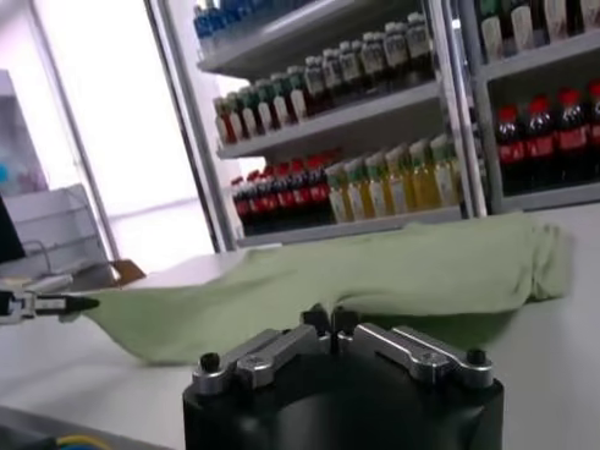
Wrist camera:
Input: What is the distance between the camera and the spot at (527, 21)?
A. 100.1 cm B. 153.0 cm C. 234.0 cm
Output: A
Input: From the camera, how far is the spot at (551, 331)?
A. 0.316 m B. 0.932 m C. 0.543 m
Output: A
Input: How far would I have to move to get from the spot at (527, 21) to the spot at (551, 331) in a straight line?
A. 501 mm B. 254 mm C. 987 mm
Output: C
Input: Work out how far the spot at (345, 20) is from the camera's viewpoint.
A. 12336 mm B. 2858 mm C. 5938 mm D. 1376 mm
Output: D
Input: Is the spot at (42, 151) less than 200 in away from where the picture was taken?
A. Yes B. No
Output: A
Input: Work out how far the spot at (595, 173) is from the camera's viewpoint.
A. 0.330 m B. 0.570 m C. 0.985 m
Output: C
